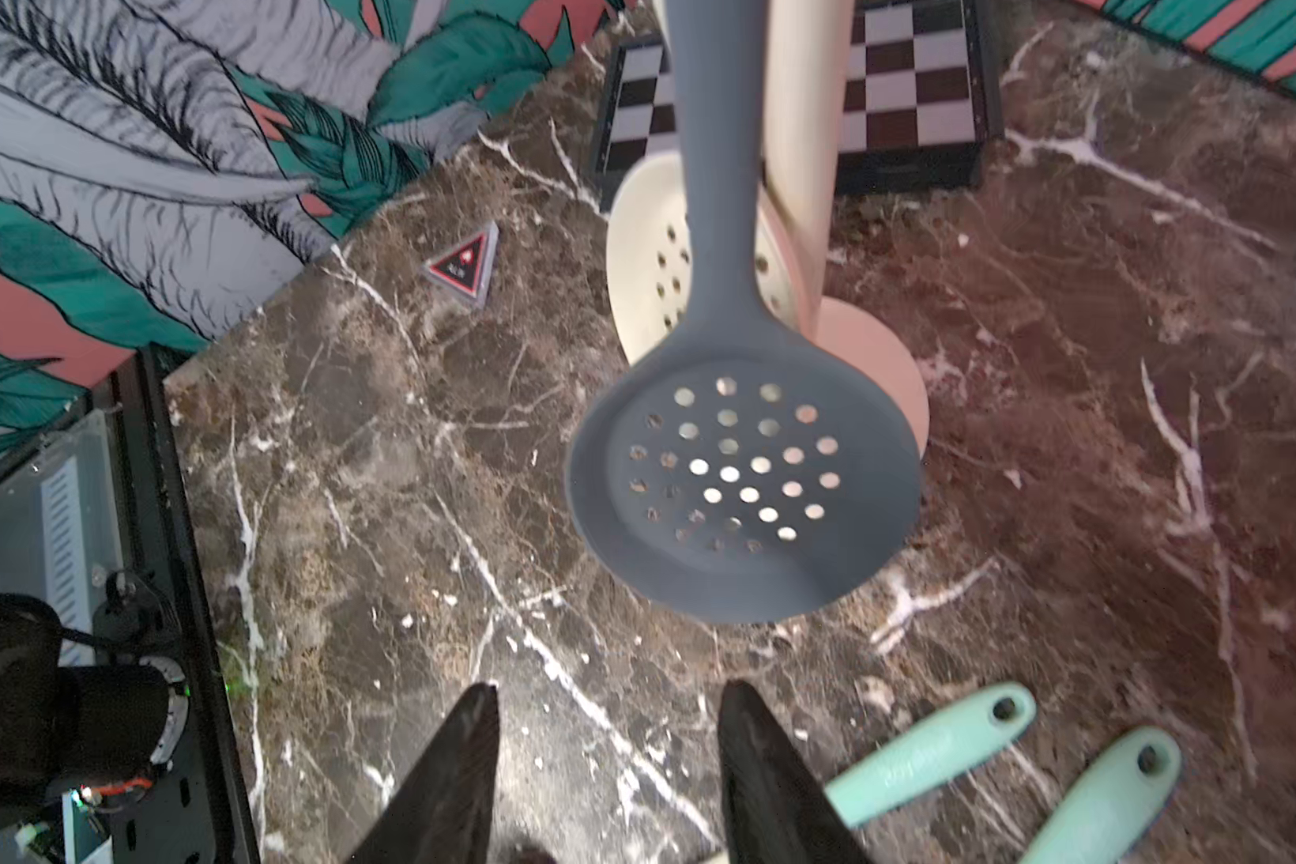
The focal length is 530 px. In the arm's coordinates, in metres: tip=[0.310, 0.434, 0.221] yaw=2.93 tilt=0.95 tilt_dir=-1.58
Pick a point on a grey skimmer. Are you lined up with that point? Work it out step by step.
Grey skimmer: at (741, 483)
Where the gripper would land, going straight down: (709, 693)
Offset right in the image: about 0.027 m
Offset up in the image: about 0.051 m
Image right, in the arm's axes = (cos(yaw), sin(yaw)) = (cos(2.93), sin(2.93)) = (-0.978, 0.210)
Image up, in the arm's axes = (-sin(yaw), cos(yaw)) = (-0.210, -0.978)
Move = offset right * image right + offset up * image up = 0.027 * (-0.978, 0.210) + 0.051 * (-0.210, -0.978) = (-0.037, -0.044) m
New position = tip + move = (0.310, 0.434) + (-0.037, -0.044) = (0.273, 0.390) m
Length of the move = sqrt((-0.037)^2 + (-0.044)^2) = 0.057 m
Lined up (within 0.02 m)? 0.057 >= 0.02, so no
